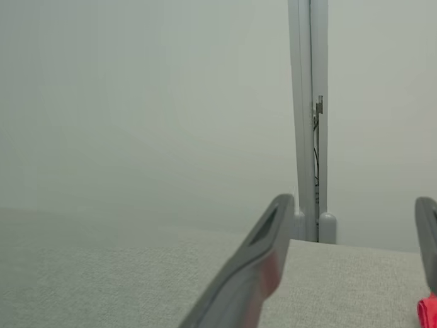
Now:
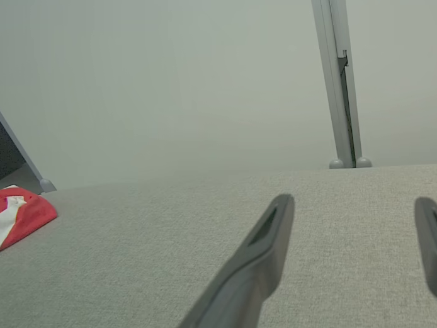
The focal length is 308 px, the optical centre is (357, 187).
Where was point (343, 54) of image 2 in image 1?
[318, 100]
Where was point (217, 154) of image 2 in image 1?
[164, 183]
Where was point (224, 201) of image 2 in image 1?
[116, 277]
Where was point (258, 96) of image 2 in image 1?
[217, 129]
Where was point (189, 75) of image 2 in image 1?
[141, 94]
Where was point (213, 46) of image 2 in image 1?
[173, 67]
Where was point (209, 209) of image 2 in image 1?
[91, 288]
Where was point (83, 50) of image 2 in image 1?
[28, 46]
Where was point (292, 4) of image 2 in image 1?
[266, 37]
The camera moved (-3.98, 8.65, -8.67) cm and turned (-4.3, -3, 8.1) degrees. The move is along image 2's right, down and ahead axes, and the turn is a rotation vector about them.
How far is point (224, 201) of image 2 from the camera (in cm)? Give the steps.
Same point in image 1: (116, 277)
Lens distortion: too large to triangulate
Depth by eye ~ 42.6 cm
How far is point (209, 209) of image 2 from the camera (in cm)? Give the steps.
Same point in image 1: (91, 288)
Lens distortion: too large to triangulate
Depth by eye ~ 41.1 cm
